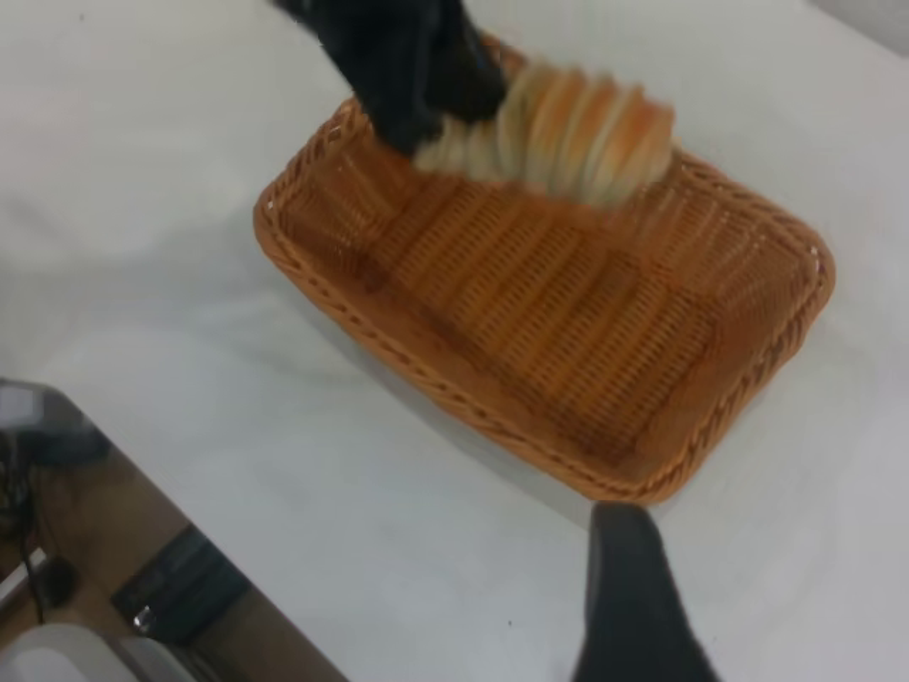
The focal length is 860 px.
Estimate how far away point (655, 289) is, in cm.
56.0
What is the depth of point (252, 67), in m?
0.66
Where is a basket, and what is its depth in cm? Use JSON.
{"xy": [601, 341], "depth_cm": 54.9}
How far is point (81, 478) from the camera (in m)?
1.45
